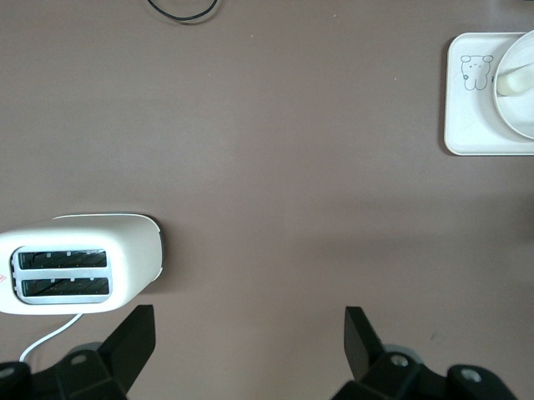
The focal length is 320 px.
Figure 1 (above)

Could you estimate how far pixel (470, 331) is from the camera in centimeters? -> 64.7
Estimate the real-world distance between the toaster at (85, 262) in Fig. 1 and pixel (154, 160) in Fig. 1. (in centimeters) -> 21.7
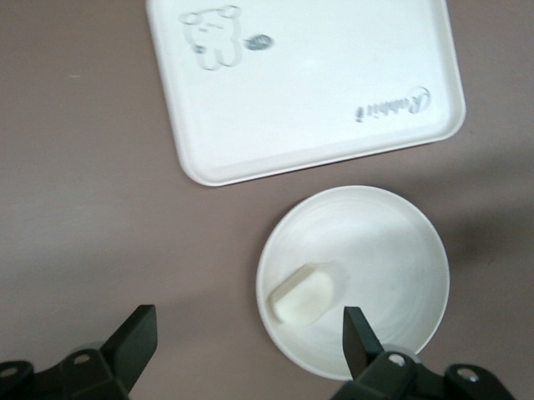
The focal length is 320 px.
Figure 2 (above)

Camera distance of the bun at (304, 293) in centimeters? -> 31.1
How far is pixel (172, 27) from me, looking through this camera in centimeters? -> 33.0
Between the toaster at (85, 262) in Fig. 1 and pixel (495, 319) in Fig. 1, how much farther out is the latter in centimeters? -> 13.7
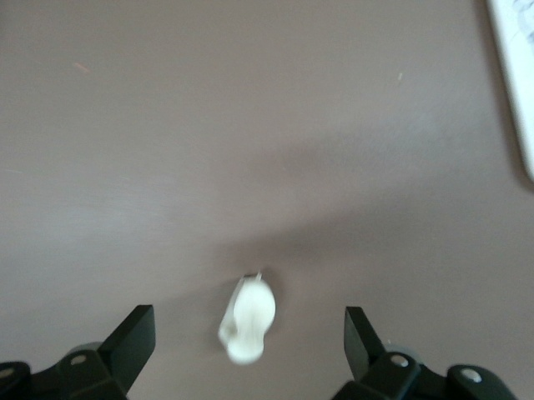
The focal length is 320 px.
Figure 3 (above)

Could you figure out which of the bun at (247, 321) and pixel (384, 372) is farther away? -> bun at (247, 321)
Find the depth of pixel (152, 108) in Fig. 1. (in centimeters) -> 60.0
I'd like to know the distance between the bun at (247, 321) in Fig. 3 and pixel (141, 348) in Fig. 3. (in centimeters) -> 13.7
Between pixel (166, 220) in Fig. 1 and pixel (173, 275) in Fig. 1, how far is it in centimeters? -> 10.9
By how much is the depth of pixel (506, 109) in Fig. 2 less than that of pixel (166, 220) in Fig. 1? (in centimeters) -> 26.0
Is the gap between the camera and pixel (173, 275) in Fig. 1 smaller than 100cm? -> Yes
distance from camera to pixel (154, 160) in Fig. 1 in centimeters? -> 61.0
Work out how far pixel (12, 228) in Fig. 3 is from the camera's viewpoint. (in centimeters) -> 27.1
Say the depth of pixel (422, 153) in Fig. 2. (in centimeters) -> 35.5
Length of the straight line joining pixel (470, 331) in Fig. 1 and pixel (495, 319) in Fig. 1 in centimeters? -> 5.5
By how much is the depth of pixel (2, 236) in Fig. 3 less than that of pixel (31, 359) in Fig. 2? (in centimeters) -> 5.9
